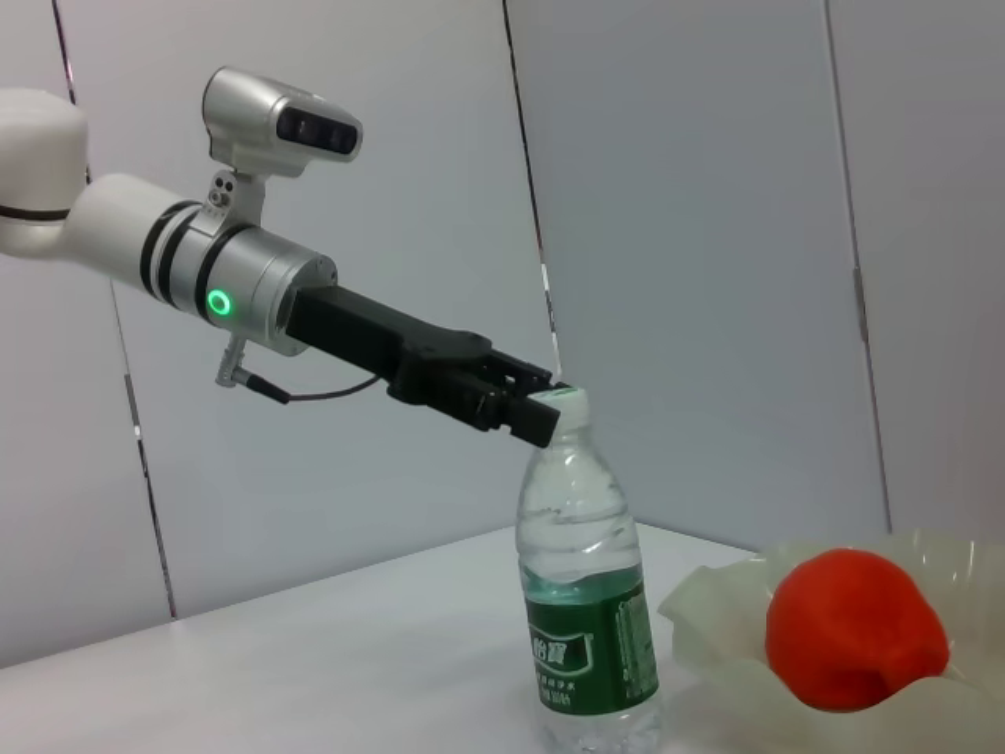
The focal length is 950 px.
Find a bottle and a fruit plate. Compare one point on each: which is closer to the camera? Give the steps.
Bottle: pixel (577, 538), depth ≈ 44.2 cm
Fruit plate: pixel (950, 713), depth ≈ 36.6 cm
Depths: 36.6 < 44.2
Closer: fruit plate
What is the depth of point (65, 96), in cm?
77.7
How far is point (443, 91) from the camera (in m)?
0.917
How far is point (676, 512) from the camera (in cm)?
83.9
